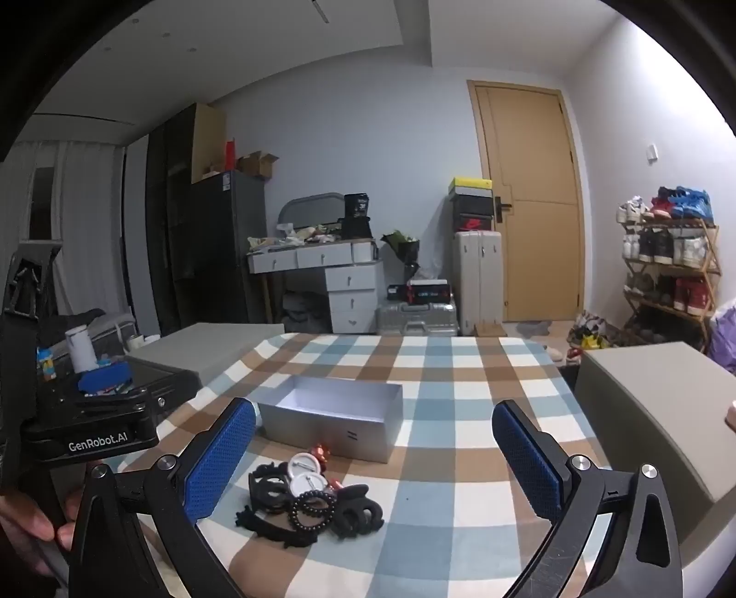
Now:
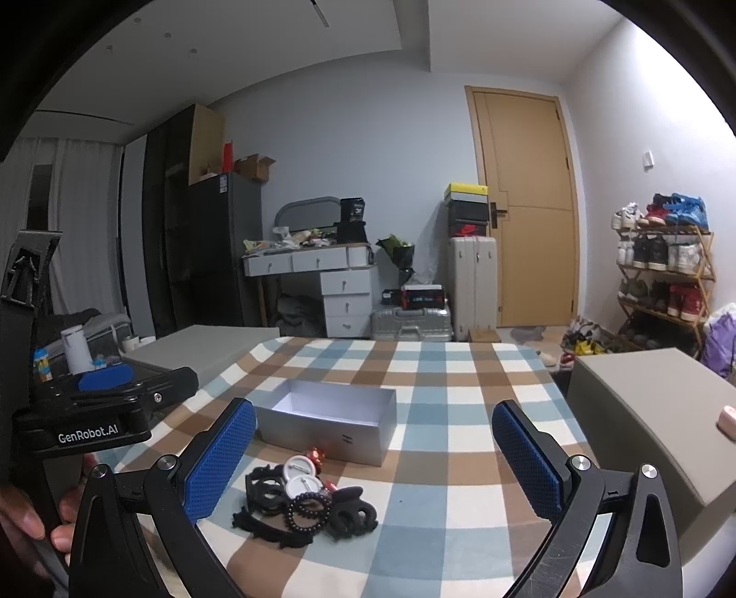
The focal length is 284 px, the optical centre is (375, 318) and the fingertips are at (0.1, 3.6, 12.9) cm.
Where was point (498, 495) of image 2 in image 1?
[506, 492]
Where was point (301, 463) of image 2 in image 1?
[306, 460]
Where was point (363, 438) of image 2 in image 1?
[368, 434]
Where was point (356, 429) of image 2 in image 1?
[361, 425]
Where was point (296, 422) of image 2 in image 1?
[301, 418]
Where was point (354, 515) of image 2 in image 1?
[359, 513]
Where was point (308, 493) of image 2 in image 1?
[313, 491]
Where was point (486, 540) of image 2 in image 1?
[493, 538]
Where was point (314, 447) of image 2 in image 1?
[319, 444]
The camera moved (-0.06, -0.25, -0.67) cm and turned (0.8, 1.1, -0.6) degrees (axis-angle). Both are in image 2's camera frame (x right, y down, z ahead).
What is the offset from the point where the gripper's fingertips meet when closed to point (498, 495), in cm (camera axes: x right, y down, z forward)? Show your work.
Match in image 1: (506, 492)
Lens distortion: too large to triangulate
Depth ≈ 24.8 cm
Right of the camera ≈ 13.6 cm
Down from the camera ≈ 19.6 cm
From the fingertips = (right, down, depth) − fingertips = (13.6, 19.6, 24.8) − (0.1, 3.6, 12.9) = (13.5, 16.0, 11.9) cm
Between the fingers? no
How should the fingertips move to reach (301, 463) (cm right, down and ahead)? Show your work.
Match in image 1: (306, 460)
Lens distortion: too large to triangulate
Depth ≈ 30.1 cm
Right of the camera ≈ -8.8 cm
Down from the camera ≈ 17.4 cm
From the fingertips = (right, down, depth) − fingertips = (-8.8, 17.4, 30.1) − (0.1, 3.6, 12.9) = (-8.9, 13.8, 17.2) cm
Between the fingers? no
